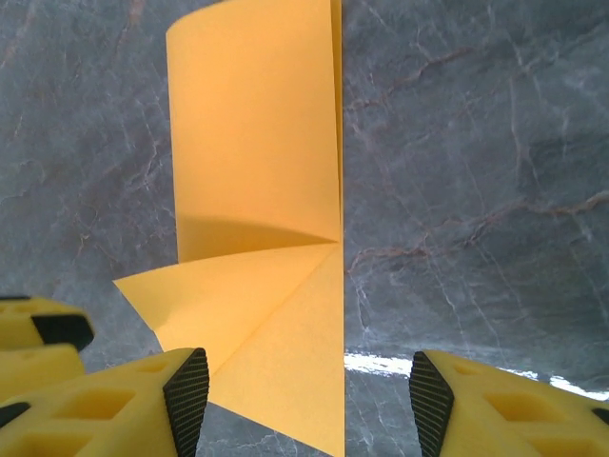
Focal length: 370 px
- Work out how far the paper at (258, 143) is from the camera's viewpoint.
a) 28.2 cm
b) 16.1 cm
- b
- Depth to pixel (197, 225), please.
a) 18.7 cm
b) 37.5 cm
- a
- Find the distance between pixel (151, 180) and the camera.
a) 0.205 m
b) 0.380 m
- a
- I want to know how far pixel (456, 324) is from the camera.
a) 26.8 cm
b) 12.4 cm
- b
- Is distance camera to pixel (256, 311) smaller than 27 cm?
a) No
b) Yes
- b
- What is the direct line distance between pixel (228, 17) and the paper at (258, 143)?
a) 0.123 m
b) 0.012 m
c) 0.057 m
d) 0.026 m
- c
